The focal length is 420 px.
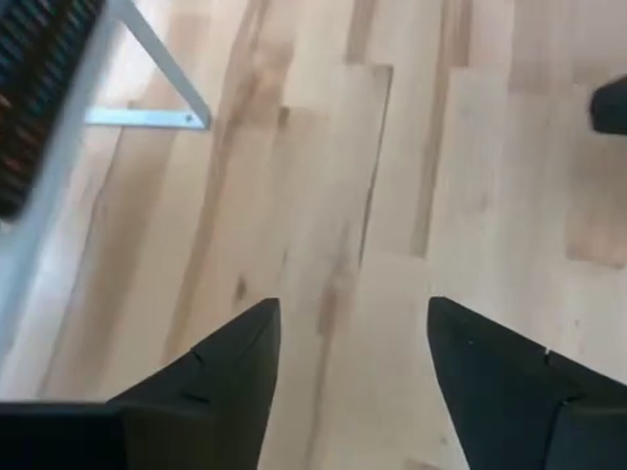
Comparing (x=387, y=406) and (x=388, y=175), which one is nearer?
(x=387, y=406)

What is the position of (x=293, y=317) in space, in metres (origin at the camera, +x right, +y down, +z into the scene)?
(-0.014, 0.058, 0.294)

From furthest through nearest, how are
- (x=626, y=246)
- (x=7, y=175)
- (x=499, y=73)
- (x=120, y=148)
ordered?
(x=120, y=148) → (x=499, y=73) → (x=626, y=246) → (x=7, y=175)

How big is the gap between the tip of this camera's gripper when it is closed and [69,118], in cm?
18.1

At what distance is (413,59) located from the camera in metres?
0.335

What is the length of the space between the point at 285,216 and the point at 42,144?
164 mm

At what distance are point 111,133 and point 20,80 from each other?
21.1 cm

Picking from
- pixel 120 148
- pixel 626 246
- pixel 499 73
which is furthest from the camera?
pixel 120 148

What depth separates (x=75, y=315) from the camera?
0.330 m

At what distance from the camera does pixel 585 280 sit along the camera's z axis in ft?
0.859

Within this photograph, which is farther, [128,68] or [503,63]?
[128,68]

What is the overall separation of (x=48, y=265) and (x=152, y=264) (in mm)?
95

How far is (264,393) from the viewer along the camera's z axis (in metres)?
0.086

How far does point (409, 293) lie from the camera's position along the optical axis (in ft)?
0.927

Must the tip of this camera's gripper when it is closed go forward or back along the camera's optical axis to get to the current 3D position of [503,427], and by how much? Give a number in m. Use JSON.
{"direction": "back", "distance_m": 0.037}

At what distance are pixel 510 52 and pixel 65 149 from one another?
0.308 m

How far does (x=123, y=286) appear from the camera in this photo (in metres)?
0.329

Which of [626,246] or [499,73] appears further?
[499,73]

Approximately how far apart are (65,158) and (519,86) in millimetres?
300

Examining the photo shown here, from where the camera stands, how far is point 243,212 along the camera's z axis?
32.6 centimetres

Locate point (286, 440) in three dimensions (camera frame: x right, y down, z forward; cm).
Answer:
(-1.7, 13.3, 27.1)

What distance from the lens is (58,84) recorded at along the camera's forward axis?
0.195 meters

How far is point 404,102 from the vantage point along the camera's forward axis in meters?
0.325

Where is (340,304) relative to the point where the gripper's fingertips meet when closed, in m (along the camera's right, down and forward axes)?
(0.007, 0.028, 0.180)

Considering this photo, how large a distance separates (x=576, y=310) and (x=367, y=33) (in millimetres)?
262

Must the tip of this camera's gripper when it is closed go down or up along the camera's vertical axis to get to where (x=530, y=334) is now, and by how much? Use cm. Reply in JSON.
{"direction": "down", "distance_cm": 4.2}

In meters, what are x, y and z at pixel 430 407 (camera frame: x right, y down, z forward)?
(0.072, 0.107, 0.259)
